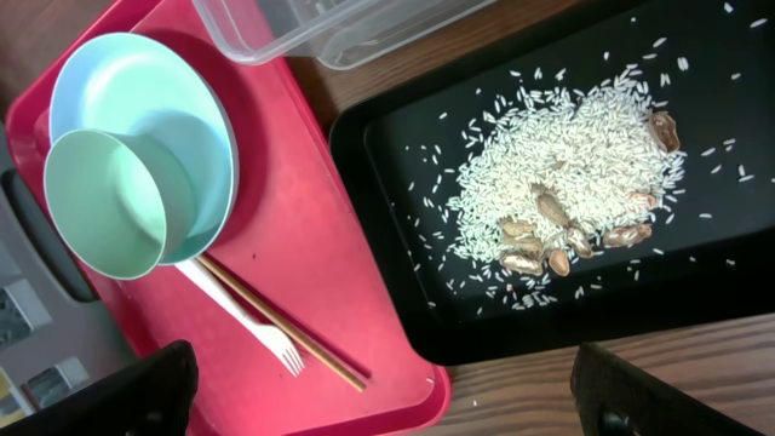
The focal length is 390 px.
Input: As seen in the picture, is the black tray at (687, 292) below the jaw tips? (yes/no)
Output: No.
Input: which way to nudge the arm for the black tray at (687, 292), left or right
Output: right
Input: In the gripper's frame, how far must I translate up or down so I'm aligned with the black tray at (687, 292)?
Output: Down 2.9 in.
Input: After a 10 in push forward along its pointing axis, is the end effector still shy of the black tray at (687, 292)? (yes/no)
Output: No.
